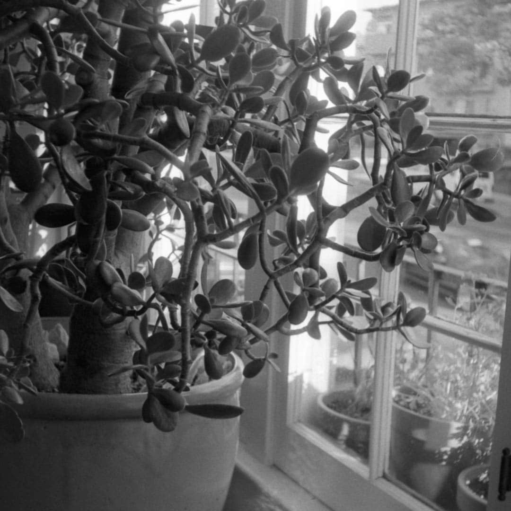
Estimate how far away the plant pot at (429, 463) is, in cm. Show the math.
Edges: (394, 402), (454, 510)
Physical span ≈ 19.4 cm
Span in the image = √((454 - 394)² + (510 - 402)²) = 124 px
Focal length ≈ 640 px
Distance from the camera = focal length · physical span / span in the image = 640 · 19.4 / 124 = 100.1 cm
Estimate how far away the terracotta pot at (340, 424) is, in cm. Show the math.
Edges: (327, 392), (366, 460)
Physical span ≈ 14.4 cm
Span in the image = √((366 - 327)² + (460 - 392)²) = 78 px
Distance from the camera = focal length · physical span / span in the image = 640 · 14.4 / 78 = 118.2 cm
